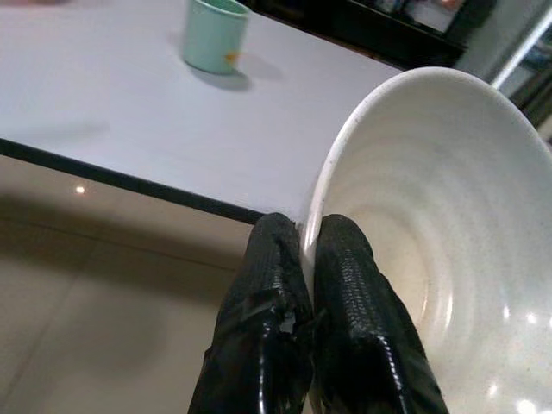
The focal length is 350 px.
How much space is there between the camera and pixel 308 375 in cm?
6.3

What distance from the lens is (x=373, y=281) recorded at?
0.064 meters

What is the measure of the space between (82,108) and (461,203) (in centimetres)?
31.4

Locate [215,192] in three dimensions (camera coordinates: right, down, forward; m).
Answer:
(-0.050, -0.008, 0.291)

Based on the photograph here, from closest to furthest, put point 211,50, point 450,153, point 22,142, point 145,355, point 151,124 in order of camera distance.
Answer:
point 450,153
point 22,142
point 151,124
point 211,50
point 145,355

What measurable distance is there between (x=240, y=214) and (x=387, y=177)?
163 mm

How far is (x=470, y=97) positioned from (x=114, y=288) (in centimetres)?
95.9

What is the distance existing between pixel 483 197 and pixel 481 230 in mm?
16

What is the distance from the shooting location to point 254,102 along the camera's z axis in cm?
44.8

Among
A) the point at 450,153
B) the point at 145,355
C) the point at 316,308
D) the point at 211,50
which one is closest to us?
the point at 316,308

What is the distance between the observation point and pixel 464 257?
0.158 m

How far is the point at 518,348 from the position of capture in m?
0.146

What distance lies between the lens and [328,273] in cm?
6.8

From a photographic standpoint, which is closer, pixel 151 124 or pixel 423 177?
pixel 423 177

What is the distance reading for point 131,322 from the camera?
0.862 metres

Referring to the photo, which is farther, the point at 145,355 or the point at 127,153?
the point at 145,355

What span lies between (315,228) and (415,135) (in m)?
0.077

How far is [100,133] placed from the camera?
29.8cm

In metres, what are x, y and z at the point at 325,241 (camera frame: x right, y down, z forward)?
(0.011, 0.008, 0.076)

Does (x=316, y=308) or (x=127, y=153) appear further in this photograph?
(x=127, y=153)

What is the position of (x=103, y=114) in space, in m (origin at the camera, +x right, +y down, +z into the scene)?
(-0.158, -0.080, 0.319)

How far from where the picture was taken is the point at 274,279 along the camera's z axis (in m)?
0.064

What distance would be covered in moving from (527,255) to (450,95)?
83 millimetres
